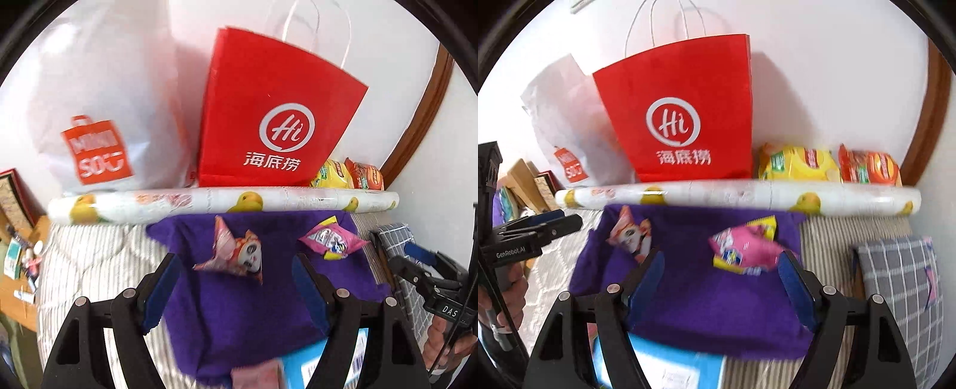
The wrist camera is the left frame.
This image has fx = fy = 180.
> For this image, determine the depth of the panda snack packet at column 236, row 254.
Close to 8.4 in.
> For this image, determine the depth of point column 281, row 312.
Close to 8.8 in.
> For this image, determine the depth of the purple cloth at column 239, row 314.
Close to 8.4 in.
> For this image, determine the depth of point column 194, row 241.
Close to 10.0 in.
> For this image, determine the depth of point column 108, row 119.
Close to 5.6 in.
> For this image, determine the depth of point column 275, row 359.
Close to 5.7 in.
